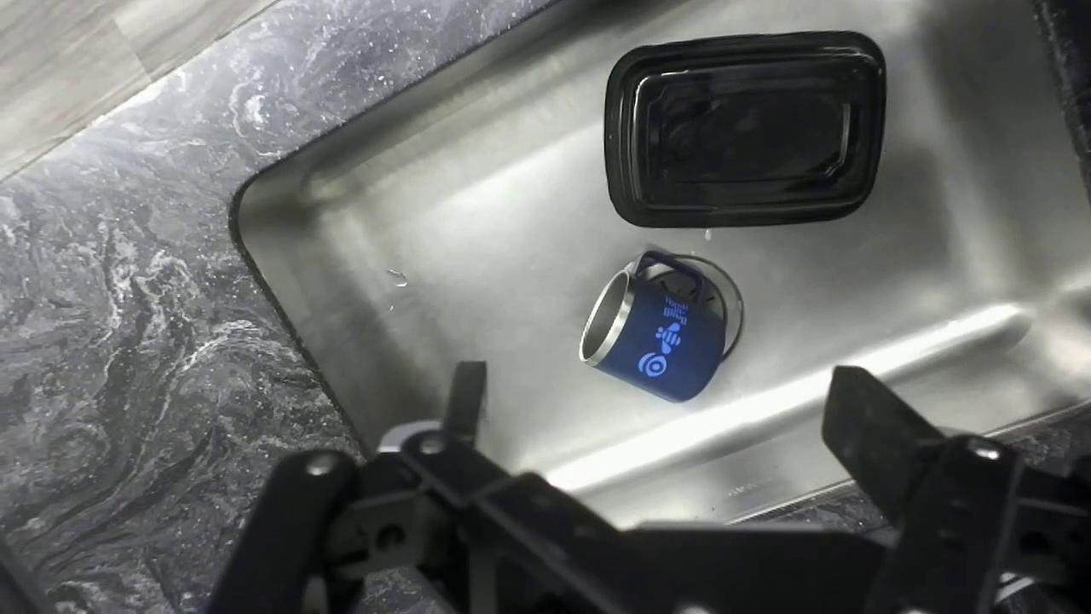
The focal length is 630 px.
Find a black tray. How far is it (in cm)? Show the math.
Location: (749, 137)
Endpoints: (605, 138), (883, 123)
Size in pixels = sqrt((883 - 605)^2 + (138 - 123)^2) = 278 px
True size: about 21.4 cm
Distance from the camera = focal length * true size / size in pixels = 630 * 21.4 / 278 = 48.5 cm
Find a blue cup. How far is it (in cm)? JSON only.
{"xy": [660, 341], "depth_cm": 51.0}
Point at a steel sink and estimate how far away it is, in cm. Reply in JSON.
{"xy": [477, 230], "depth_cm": 57.3}
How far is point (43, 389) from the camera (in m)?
0.51
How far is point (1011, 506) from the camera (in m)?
0.09
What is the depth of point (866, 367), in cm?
56.6
